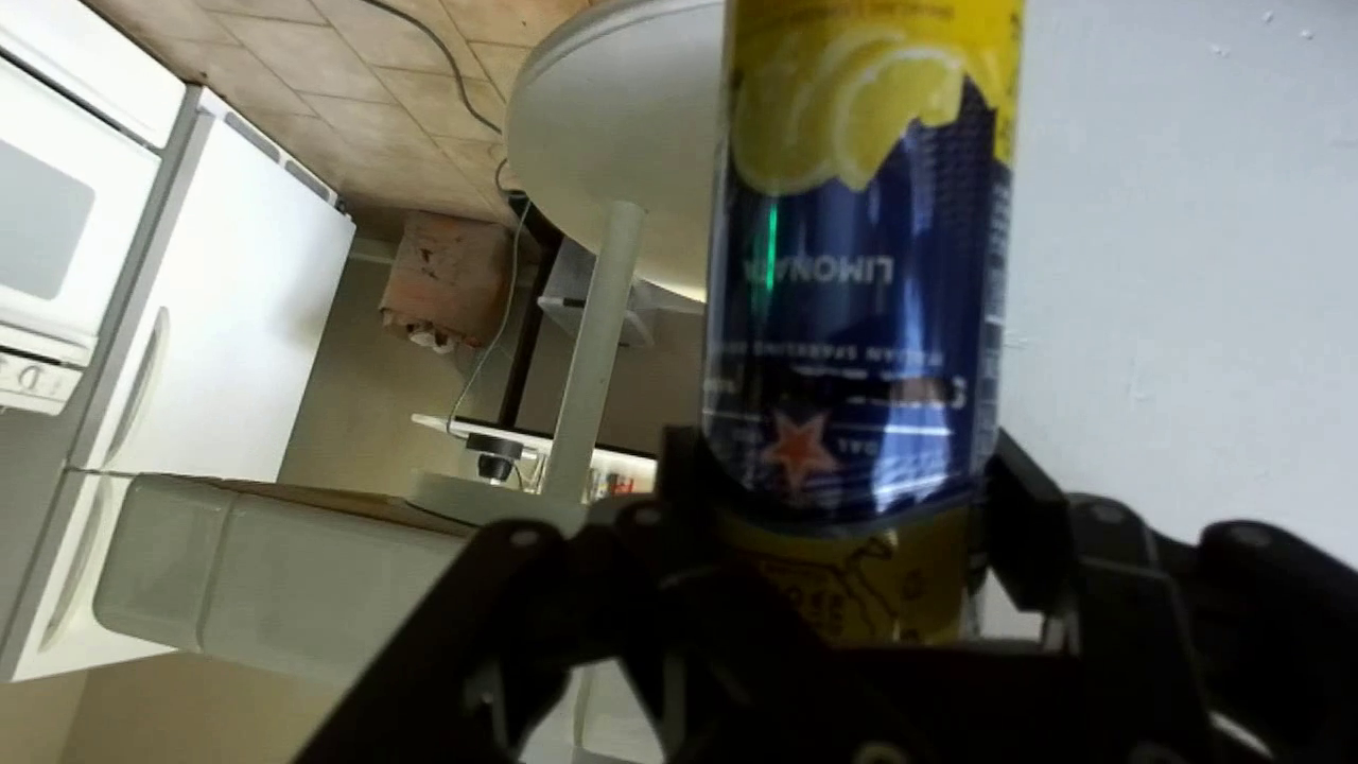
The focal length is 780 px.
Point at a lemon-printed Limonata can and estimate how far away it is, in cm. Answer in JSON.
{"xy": [860, 219], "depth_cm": 12.5}
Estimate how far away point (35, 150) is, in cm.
183.9
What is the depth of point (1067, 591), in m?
0.104
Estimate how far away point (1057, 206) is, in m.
0.302
